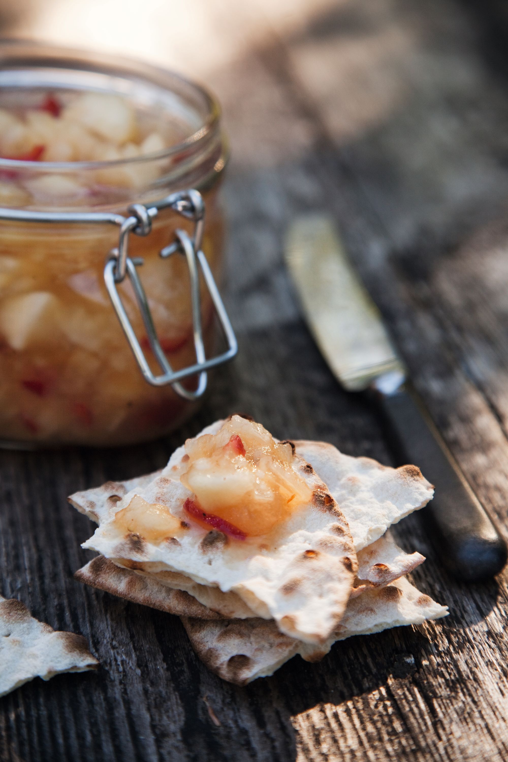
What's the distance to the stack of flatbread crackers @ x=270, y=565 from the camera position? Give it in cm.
28.4 centimetres

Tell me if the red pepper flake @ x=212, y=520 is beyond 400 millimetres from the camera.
no

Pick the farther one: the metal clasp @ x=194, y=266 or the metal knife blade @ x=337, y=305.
the metal knife blade

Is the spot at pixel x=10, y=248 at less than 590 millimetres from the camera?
yes

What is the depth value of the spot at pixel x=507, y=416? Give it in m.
0.388 metres

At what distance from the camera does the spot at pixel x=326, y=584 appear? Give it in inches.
10.8 inches

